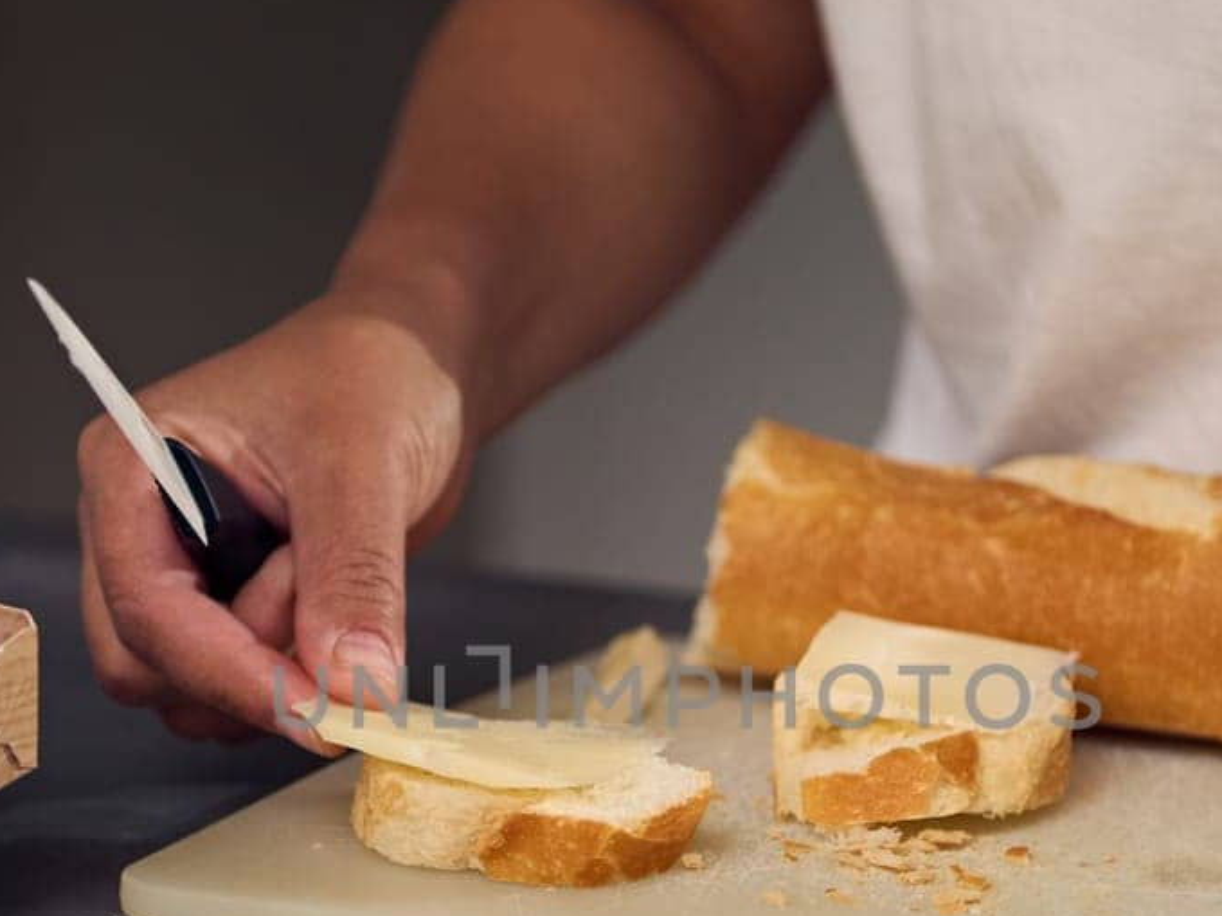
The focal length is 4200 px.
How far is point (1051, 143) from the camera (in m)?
1.131
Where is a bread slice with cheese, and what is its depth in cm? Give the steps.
Position in the image: (517, 796)
Edges: (314, 727), (699, 821)
Size in the image = sqrt((699 - 314)^2 + (821 - 727)^2) = 396 px
Physical size ≈ 8.4 cm
Distance = focal length * physical size / size in the image = 4200 * 8.4 / 396 = 89.1 cm
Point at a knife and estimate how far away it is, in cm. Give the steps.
Position in the image: (175, 474)
Edges: (26, 278), (256, 574)
Size in the image = sqrt((256 - 26)^2 + (574 - 278)^2) = 375 px
Physical size ≈ 8.6 cm
Distance = focal length * physical size / size in the image = 4200 * 8.6 / 375 = 96.3 cm
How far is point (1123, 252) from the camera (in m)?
1.137
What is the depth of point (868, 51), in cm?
117.5
